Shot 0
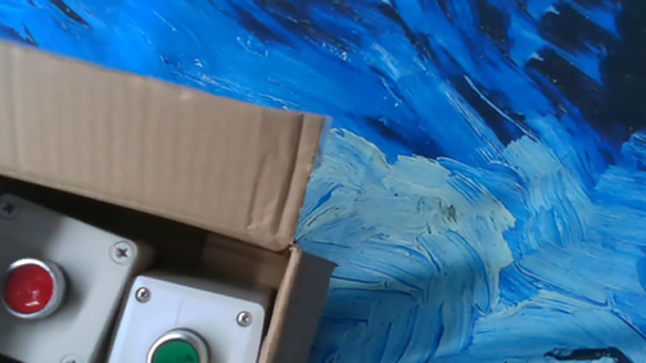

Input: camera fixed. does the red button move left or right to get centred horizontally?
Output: right
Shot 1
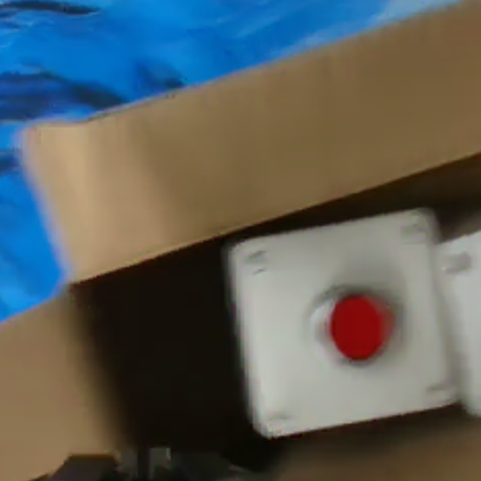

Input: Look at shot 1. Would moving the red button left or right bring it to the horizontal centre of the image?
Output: left
